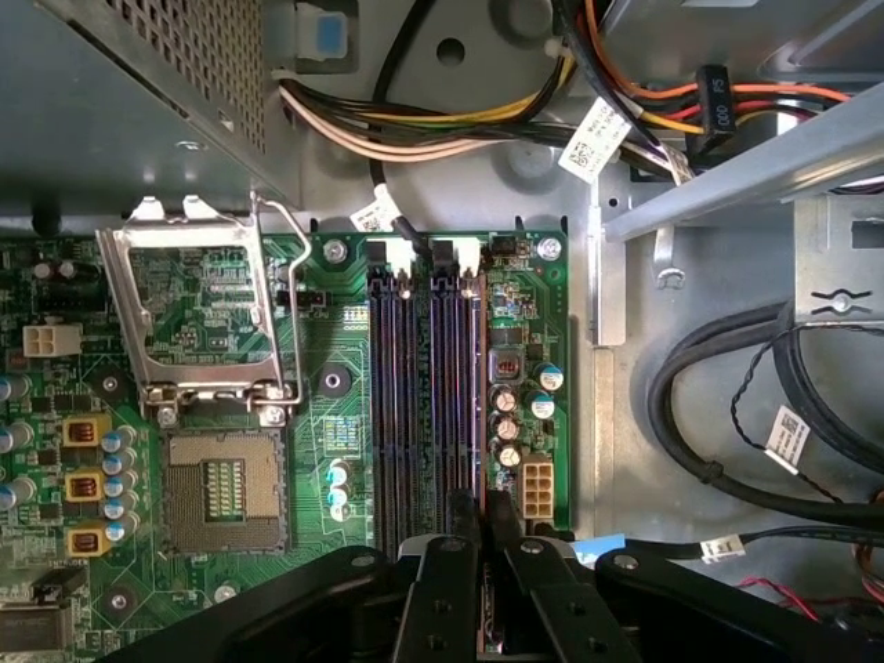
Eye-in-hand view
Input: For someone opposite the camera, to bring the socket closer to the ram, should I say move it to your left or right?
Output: Left.
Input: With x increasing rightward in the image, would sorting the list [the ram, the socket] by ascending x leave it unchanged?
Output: No.
